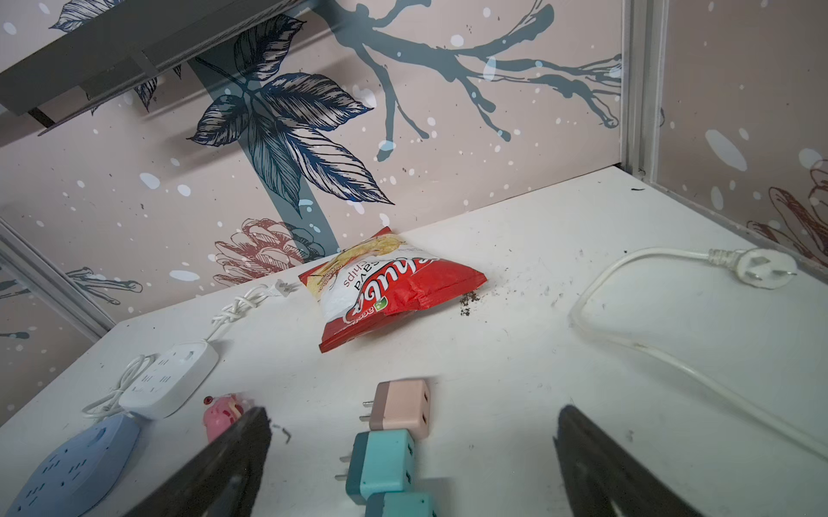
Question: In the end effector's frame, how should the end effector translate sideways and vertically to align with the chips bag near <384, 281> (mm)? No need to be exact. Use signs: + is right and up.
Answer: -30, -93

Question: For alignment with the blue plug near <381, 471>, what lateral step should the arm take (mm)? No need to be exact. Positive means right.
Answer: -21

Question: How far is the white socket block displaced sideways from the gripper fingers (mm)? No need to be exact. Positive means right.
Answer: -316

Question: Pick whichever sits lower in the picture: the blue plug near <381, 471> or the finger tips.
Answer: The blue plug near <381, 471>.

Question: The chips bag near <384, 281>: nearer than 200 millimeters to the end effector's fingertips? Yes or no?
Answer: No.

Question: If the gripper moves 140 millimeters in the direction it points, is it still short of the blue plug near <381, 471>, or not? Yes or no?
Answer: No.

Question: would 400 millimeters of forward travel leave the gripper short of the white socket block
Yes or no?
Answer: No.

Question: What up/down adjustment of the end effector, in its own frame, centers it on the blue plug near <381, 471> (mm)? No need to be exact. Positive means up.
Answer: -138

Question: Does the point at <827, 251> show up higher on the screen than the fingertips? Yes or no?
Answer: Yes.

